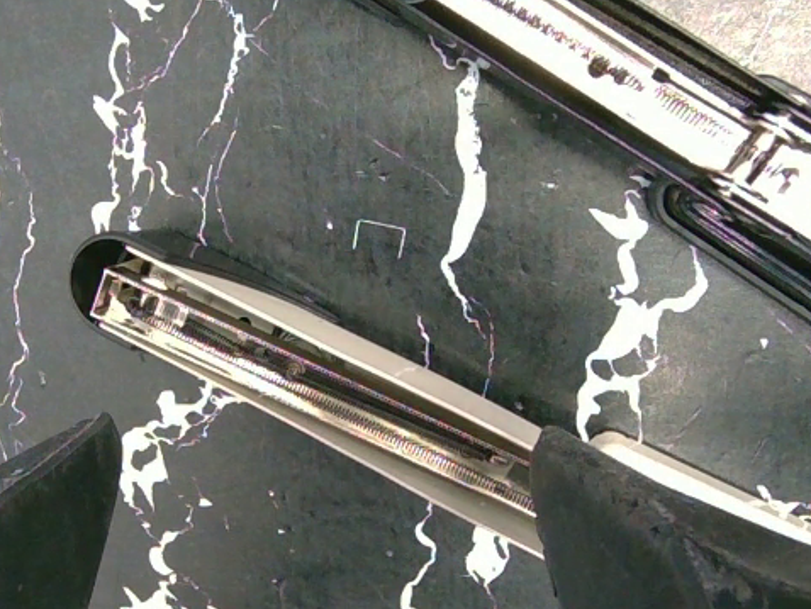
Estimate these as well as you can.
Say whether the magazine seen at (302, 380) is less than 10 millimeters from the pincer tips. No.
